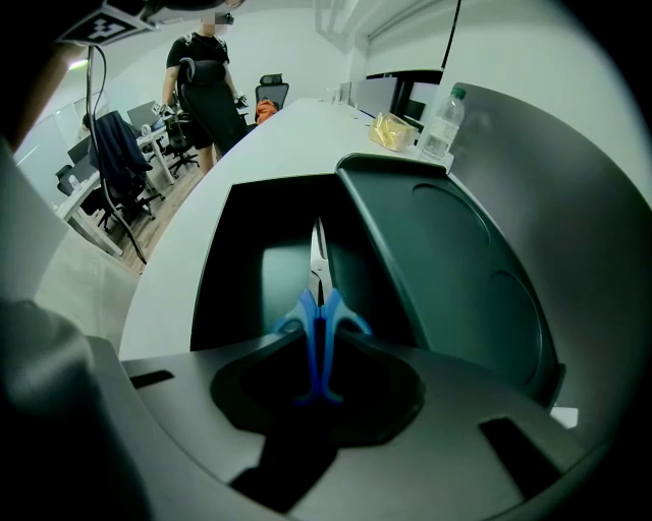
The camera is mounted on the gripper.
point (456, 176) depth value (inches): 12.0
point (218, 179) depth value (inches): 9.3
point (383, 261) depth value (inches): 3.2
point (260, 143) depth value (inches): 13.3
point (433, 265) depth value (inches): 3.1
